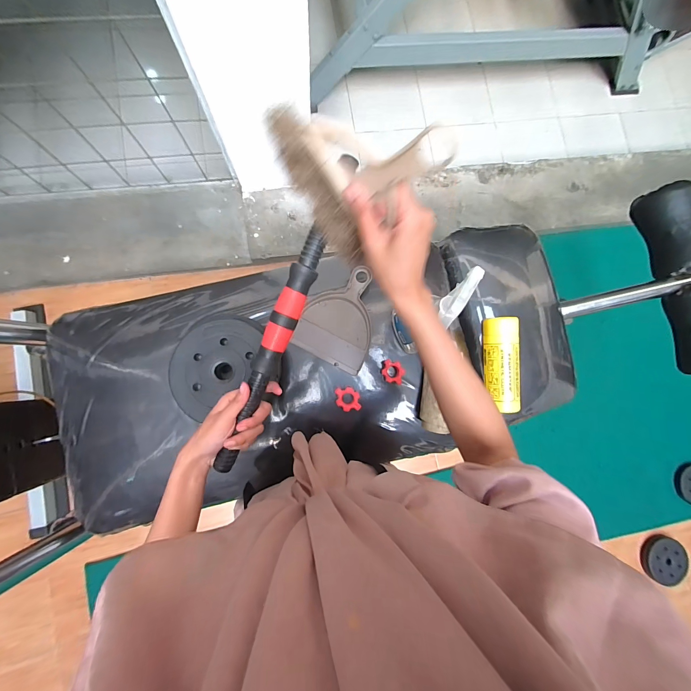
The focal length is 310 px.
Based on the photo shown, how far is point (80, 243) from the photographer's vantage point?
1.198 meters

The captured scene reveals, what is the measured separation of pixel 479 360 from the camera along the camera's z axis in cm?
69.1

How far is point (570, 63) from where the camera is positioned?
1.742 metres

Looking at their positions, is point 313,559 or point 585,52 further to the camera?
point 585,52

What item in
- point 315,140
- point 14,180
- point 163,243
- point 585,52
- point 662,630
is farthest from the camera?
point 585,52

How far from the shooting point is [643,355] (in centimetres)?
118.4

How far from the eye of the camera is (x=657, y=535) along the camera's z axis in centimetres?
126.3

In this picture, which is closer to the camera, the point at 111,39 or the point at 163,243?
the point at 163,243

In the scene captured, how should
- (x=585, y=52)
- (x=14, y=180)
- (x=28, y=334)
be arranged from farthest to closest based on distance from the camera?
1. (x=585, y=52)
2. (x=14, y=180)
3. (x=28, y=334)

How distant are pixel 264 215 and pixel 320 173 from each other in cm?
105.4

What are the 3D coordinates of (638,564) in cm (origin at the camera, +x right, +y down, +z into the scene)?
(116.3, 86.9, 124.7)

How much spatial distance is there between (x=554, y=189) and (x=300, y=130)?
5.195 feet

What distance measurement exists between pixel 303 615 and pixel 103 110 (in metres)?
2.303

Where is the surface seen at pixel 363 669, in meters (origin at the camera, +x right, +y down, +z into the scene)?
(0.009, 0.158, 0.153)

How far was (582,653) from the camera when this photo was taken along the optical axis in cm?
16.3

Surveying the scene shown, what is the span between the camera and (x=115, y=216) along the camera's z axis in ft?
4.010

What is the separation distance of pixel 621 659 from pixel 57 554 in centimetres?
88.3

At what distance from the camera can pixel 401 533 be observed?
23.3 centimetres

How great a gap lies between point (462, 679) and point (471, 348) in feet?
2.057

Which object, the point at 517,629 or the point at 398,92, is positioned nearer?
the point at 517,629

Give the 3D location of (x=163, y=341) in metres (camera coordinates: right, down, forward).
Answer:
(-0.354, -0.008, 0.612)

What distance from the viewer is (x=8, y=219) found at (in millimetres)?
1217

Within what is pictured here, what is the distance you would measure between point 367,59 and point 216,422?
1714mm
